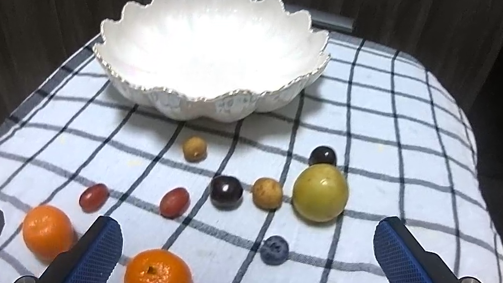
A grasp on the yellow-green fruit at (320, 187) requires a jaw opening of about 0.046 metres.
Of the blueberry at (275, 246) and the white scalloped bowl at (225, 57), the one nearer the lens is the blueberry.
